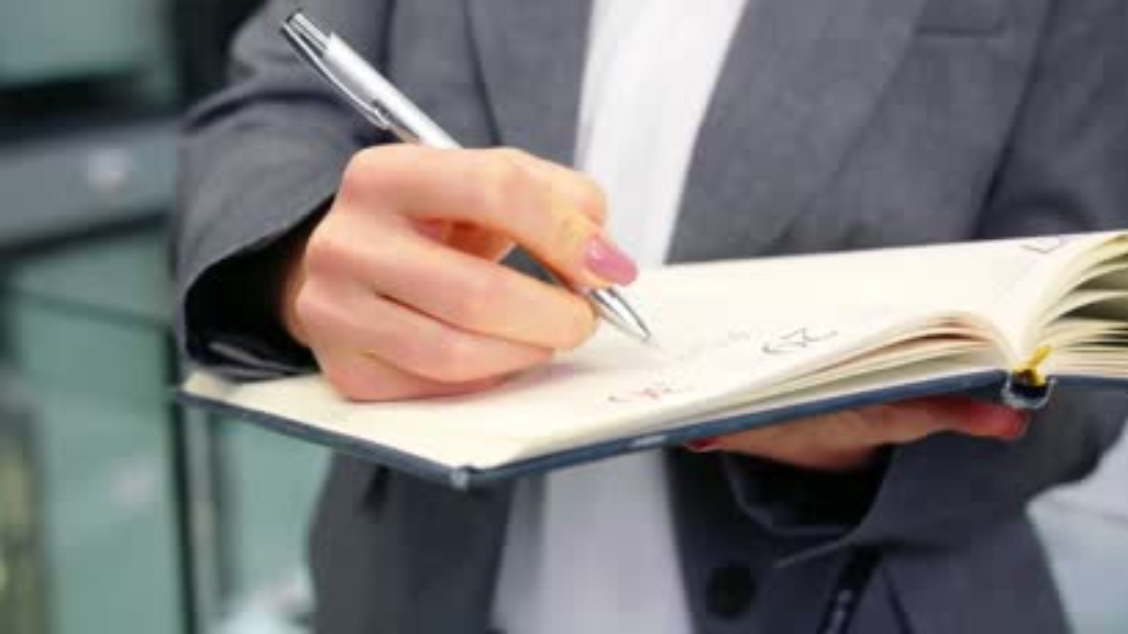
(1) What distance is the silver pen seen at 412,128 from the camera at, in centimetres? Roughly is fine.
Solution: Estimated at 60 centimetres.
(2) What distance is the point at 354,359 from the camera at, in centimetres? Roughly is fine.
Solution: Estimated at 59 centimetres.
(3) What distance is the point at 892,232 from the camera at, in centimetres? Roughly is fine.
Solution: Estimated at 67 centimetres.
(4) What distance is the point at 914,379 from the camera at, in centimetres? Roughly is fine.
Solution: Estimated at 56 centimetres.
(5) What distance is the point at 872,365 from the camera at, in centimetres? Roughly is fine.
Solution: Estimated at 56 centimetres.
